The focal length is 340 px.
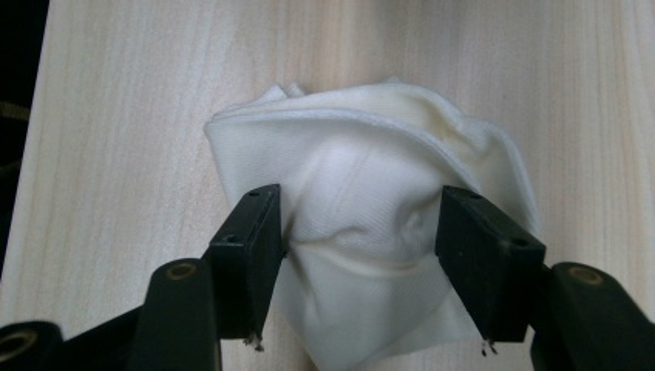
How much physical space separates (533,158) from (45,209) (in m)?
0.177

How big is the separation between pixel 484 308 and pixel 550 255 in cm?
8.0

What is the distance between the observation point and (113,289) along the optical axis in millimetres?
113

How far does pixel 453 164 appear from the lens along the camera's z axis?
8.6cm

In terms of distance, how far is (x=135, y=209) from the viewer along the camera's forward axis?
116 millimetres

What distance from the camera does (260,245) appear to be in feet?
0.219

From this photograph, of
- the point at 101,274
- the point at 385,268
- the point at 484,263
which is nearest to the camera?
the point at 484,263

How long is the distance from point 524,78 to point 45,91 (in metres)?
0.179

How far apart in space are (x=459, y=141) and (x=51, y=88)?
139 millimetres

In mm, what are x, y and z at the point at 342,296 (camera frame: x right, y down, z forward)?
(4, 28, 85)

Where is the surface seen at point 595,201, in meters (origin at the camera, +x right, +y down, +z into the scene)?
(0.102, 0.006, 0.127)

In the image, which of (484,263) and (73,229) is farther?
(73,229)

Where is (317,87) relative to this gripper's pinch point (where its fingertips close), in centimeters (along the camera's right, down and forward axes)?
(-1.2, -4.3, 1.3)

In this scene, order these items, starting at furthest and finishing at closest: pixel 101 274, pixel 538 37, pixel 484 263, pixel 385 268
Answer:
pixel 538 37 > pixel 101 274 > pixel 385 268 > pixel 484 263

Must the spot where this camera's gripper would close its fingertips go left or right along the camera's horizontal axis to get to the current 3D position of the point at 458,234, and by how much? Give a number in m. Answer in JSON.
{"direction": "right", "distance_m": 0.021}

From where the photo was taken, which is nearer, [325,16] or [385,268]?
[385,268]

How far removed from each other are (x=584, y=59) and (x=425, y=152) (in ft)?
0.330

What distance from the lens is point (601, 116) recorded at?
13.1cm

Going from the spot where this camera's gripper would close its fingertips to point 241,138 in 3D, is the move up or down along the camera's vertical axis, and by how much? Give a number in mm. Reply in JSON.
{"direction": "up", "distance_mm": 19}

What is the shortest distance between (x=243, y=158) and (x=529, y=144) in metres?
0.107

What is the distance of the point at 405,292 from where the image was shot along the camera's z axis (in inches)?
3.41

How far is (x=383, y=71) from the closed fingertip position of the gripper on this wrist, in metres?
0.054

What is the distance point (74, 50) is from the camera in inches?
4.78

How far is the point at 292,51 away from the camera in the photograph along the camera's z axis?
0.415ft

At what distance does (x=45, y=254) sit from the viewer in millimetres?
113

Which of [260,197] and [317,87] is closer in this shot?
[260,197]

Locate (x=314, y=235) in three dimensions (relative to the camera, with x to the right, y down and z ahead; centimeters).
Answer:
(-0.3, 1.3, 8.8)
